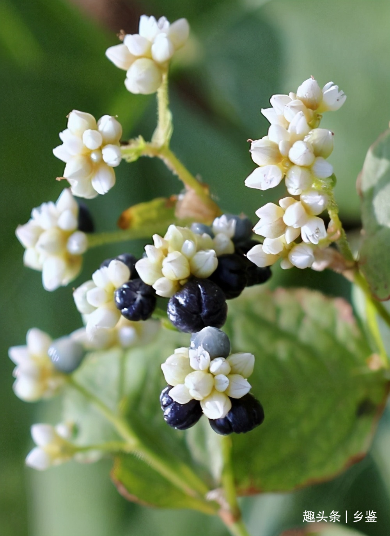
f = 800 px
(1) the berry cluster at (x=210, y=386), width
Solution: 1.0 cm
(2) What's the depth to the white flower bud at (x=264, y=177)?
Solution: 7.7 cm
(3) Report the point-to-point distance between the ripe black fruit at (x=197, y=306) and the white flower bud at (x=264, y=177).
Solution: 1.4 cm
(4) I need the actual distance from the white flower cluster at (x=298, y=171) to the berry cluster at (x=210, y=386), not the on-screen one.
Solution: 2.3 cm
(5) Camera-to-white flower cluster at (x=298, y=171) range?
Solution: 7.7 cm
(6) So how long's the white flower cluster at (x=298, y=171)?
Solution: 1.9 cm
